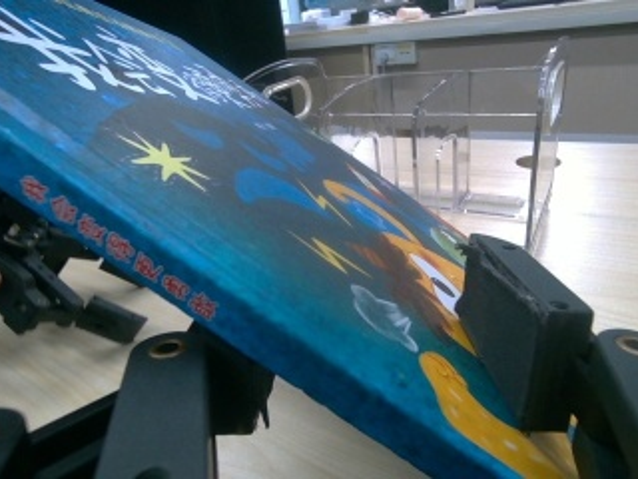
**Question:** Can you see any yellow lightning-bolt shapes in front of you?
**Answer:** Yes, there are yellow lightning-bolt shapes on the blue cover.

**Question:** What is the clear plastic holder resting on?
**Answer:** The clear plastic holder is resting on the light wooden table.

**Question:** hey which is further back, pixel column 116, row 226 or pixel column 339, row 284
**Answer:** pixel column 339, row 284

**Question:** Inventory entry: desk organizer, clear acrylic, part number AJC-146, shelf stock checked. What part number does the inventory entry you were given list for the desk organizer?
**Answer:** AJC-146

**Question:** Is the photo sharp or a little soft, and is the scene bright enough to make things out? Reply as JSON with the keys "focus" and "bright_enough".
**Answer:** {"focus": "a little soft", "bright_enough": true}

